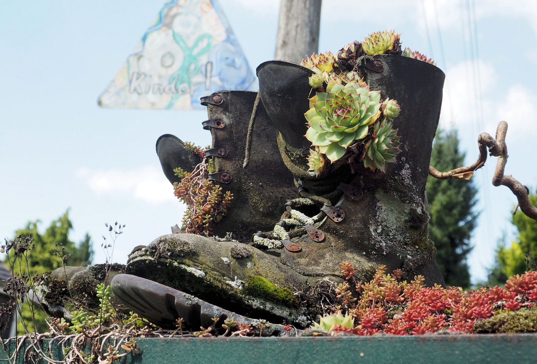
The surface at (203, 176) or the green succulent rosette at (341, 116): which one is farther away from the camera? surface at (203, 176)
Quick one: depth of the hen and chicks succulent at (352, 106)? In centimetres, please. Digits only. 63.9
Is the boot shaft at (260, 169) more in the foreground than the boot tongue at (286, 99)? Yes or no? no
